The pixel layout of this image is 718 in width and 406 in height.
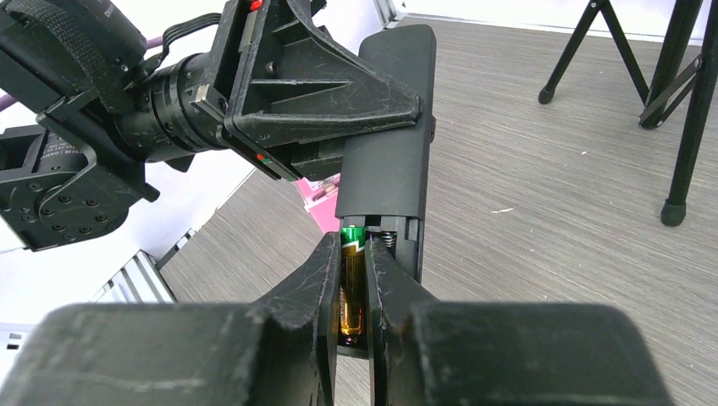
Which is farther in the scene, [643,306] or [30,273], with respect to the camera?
[30,273]

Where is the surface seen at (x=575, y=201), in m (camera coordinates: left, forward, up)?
(-0.246, 0.417, 0.003)

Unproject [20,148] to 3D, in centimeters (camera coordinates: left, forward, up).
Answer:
(21.7, 23.1, 3.6)

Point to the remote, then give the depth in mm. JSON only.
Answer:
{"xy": [394, 127], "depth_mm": 157}

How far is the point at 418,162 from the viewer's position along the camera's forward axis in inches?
5.93

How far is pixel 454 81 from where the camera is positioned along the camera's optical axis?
24.06 inches

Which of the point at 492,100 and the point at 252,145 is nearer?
the point at 252,145

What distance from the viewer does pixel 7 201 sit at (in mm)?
212

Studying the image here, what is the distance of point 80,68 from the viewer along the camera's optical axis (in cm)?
19.3

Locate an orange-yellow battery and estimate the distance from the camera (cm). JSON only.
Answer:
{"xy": [352, 283], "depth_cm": 13.2}

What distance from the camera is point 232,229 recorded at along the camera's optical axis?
2.037ft

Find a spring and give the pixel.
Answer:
[385,241]

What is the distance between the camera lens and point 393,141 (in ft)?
0.52

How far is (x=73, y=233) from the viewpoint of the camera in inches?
9.34

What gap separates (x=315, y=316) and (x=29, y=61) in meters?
0.22

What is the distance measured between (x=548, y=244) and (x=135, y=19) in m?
0.64

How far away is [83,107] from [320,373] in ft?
0.74

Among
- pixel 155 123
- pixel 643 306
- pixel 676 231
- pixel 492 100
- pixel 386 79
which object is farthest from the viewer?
pixel 492 100

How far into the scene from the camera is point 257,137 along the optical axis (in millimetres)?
173

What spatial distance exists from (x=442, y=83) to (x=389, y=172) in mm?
521
